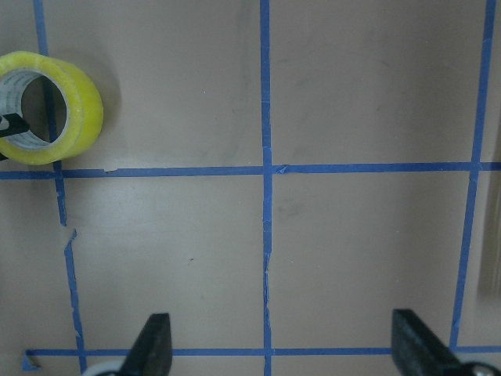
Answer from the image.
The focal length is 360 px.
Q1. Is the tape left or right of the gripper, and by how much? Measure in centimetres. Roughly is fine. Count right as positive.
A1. -24

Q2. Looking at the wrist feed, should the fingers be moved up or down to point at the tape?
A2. up

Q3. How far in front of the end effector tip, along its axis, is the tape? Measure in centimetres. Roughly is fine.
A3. 21

